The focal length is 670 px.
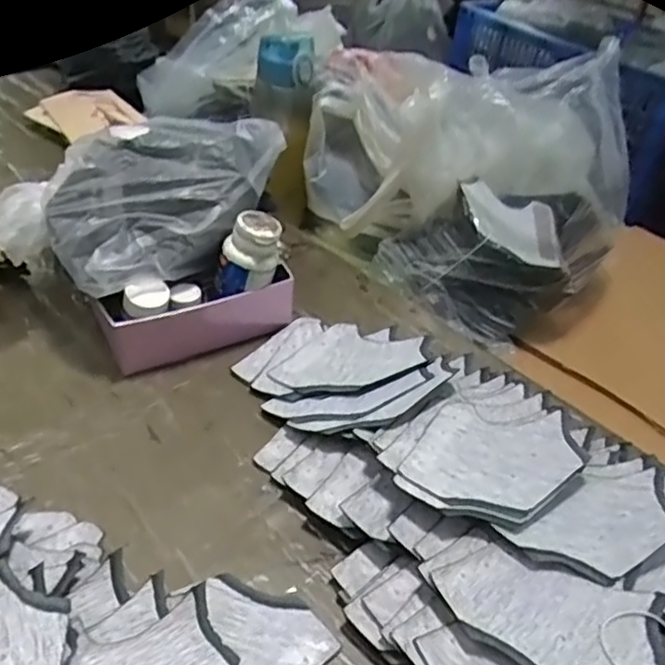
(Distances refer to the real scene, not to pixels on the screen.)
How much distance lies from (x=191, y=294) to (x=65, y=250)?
10.7 cm

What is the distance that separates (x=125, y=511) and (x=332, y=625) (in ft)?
0.544

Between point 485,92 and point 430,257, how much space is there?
0.172 metres

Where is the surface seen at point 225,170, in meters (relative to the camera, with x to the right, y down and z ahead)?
(-0.092, -0.140, 0.574)

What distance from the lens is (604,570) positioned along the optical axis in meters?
0.437

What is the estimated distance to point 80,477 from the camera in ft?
1.615

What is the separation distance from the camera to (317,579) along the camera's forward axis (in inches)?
17.50

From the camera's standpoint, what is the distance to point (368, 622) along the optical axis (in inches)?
16.03

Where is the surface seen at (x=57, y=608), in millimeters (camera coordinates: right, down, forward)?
(-155, 156, 375)

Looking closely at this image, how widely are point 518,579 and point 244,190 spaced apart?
0.372 metres

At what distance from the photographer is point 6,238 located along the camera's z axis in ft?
1.768

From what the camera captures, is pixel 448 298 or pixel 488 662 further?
pixel 448 298

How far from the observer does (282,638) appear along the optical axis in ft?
1.343

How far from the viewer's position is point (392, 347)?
0.606 metres

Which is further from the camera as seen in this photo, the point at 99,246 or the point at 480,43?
the point at 480,43

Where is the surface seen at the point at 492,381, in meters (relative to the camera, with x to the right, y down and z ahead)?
(0.134, 0.041, 0.560)

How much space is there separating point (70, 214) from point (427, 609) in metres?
0.402

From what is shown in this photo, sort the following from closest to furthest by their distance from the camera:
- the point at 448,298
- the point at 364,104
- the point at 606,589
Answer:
1. the point at 606,589
2. the point at 448,298
3. the point at 364,104

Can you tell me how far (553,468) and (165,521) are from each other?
0.910 feet

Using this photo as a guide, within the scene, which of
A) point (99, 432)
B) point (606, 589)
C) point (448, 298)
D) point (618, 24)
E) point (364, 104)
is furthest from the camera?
point (618, 24)

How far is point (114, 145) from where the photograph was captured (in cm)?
56.3

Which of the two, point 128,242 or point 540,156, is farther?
point 540,156

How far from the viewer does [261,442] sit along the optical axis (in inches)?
20.86
